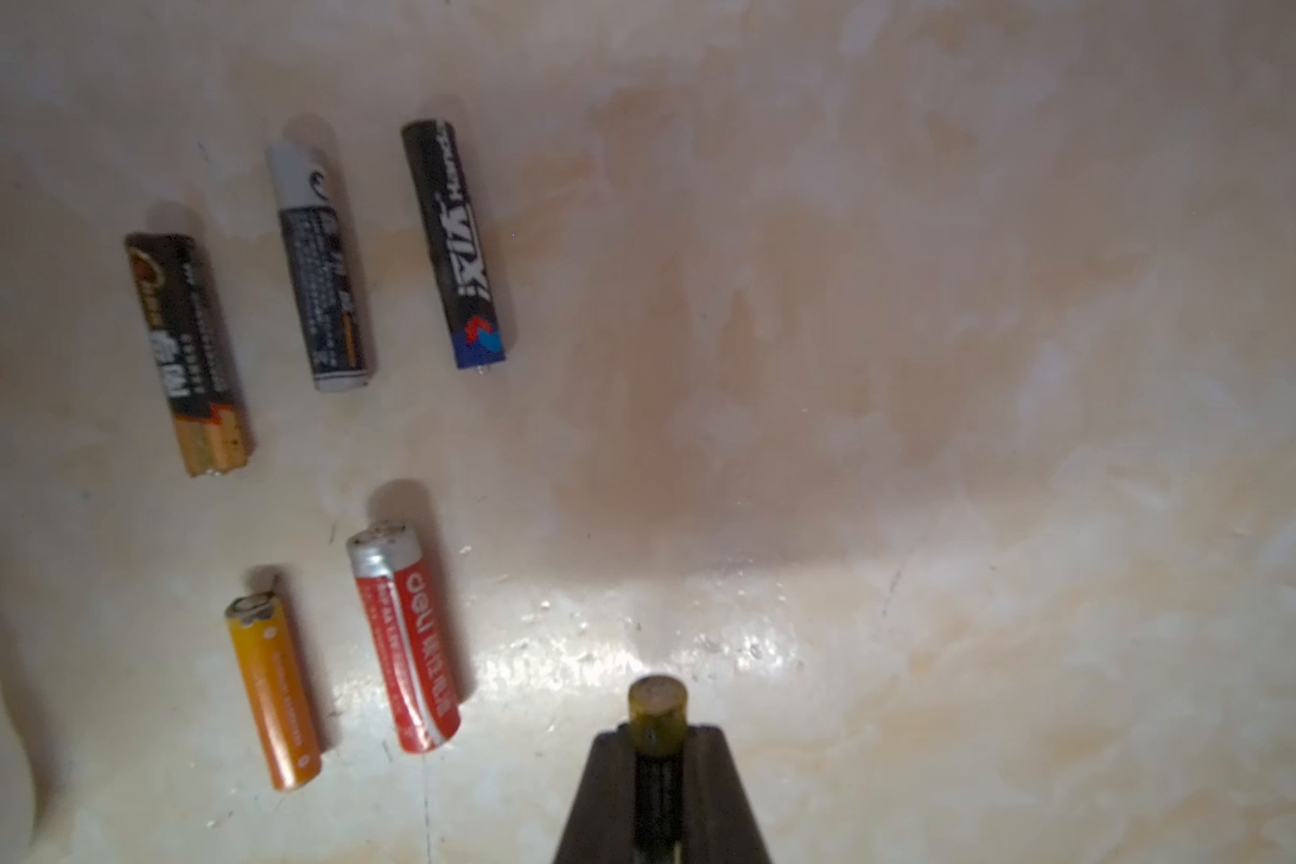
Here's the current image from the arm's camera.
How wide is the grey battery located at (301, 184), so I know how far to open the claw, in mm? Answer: To fit around the grey battery located at (301, 184), the fingers should spread 11 mm.
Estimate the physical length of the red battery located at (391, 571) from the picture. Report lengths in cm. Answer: The estimated length of the red battery located at (391, 571) is 5.0 cm.
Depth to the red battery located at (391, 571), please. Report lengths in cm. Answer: From the lens, the red battery located at (391, 571) is about 11.4 cm away.
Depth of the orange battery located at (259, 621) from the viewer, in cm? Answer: The distance between the lens and the orange battery located at (259, 621) is 11.8 cm.
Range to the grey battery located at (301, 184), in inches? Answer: The camera is separated from the grey battery located at (301, 184) by 3.9 in.
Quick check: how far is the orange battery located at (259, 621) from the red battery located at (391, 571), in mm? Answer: Between the orange battery located at (259, 621) and the red battery located at (391, 571), the distance is 33 mm.
